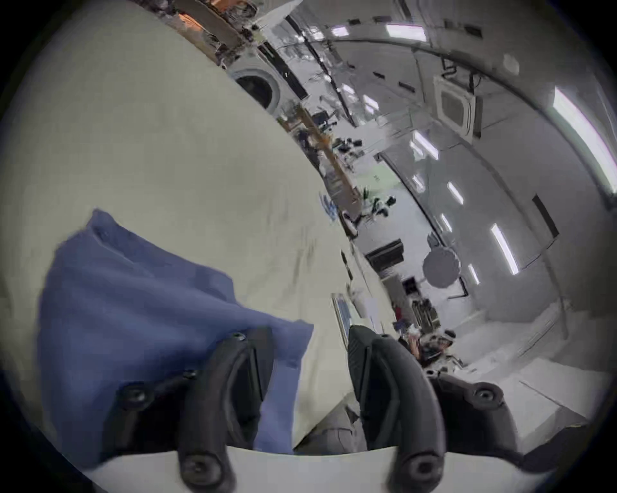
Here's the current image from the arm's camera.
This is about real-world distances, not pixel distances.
A straight line from pixel (313,366) to pixel (222,103) would be 0.667 metres long.
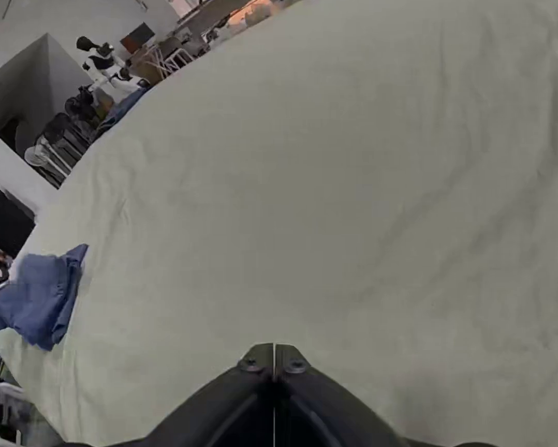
A straight line from pixel (167,248) to pixel (34,193) would be 4.636 metres long.
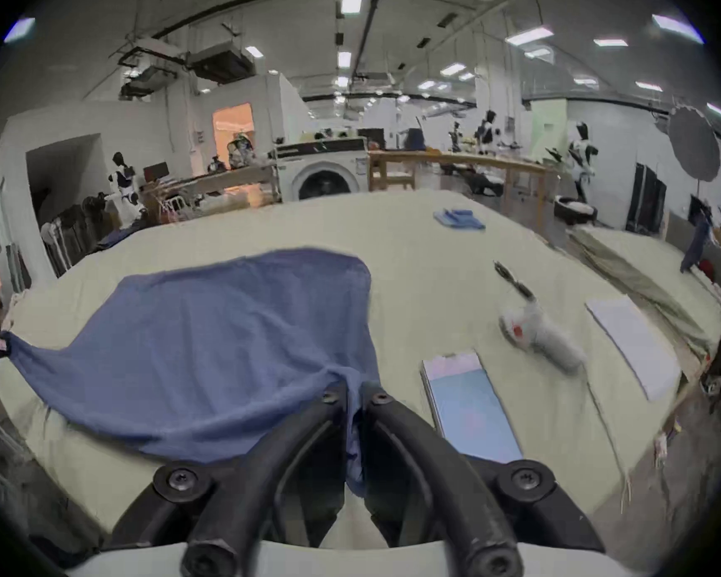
A straight line from pixel (443,263) to pixel (404,258) would be 0.081 metres long.
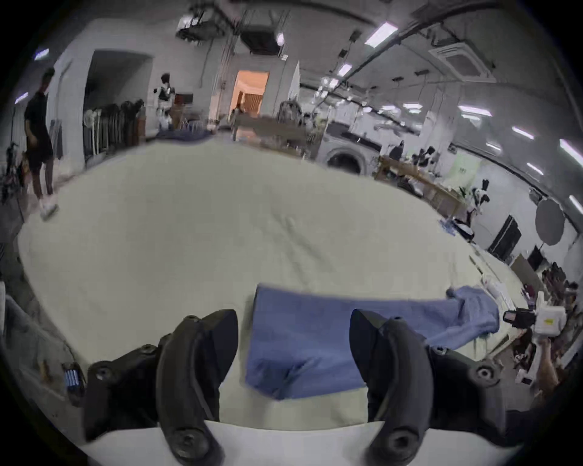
A straight line from pixel (324,305) to pixel (296,258) would be 0.107 metres long.
